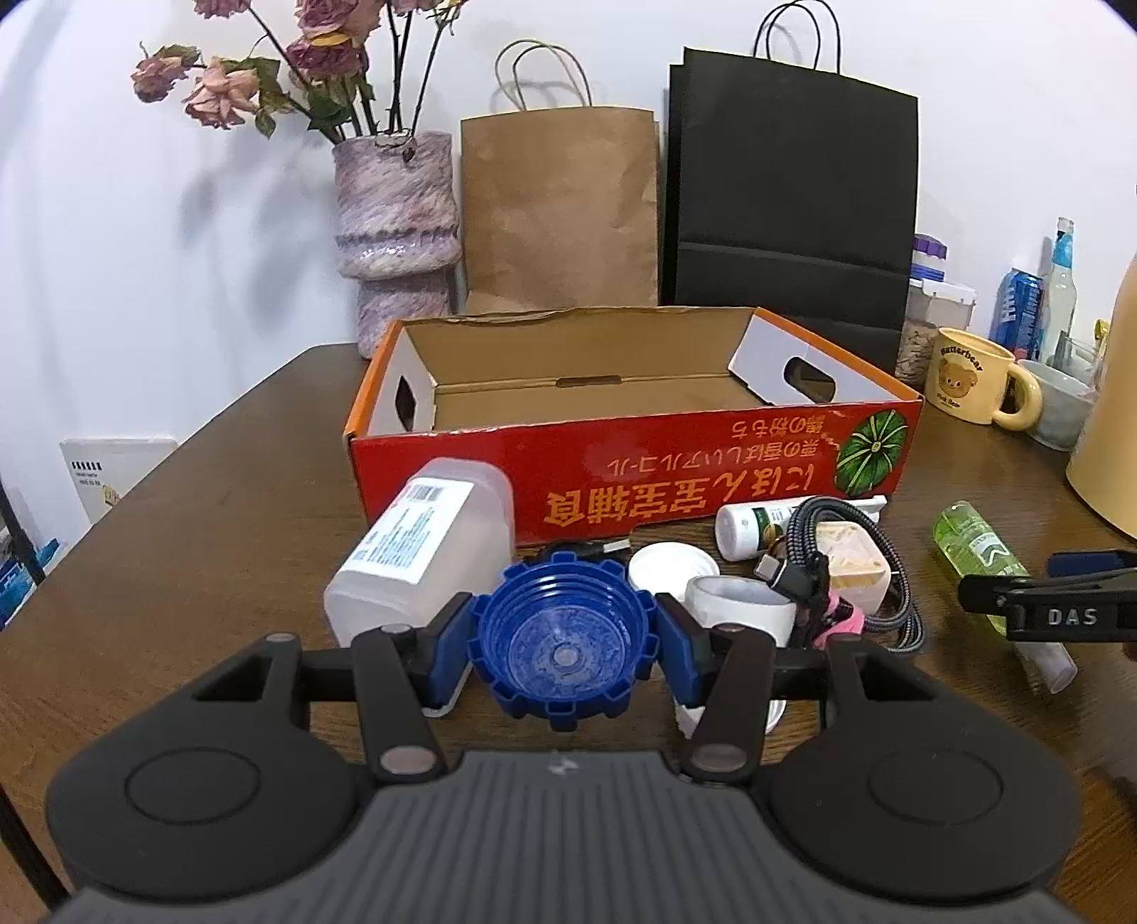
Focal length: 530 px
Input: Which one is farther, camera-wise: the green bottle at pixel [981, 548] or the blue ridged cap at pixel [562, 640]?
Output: That's the green bottle.
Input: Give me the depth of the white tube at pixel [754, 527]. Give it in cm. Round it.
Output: About 24 centimetres from the camera.
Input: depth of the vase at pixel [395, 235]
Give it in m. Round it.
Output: Roughly 0.45 metres.
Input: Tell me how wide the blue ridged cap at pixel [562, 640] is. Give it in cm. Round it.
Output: roughly 5 centimetres
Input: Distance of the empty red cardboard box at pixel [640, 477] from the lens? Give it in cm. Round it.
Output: Maybe 26 centimetres.
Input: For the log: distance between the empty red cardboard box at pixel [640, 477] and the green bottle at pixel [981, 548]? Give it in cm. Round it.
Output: Around 19 centimetres, point to point.
